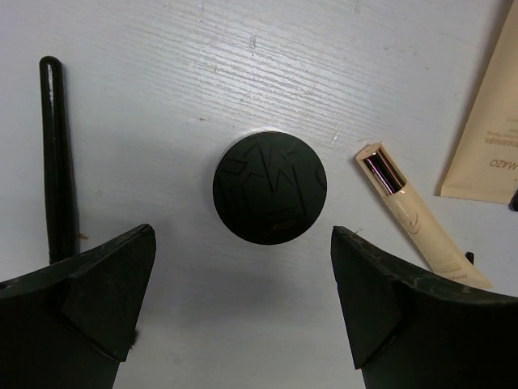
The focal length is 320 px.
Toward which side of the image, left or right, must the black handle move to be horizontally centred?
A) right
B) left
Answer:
A
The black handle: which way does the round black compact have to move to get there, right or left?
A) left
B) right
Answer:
A
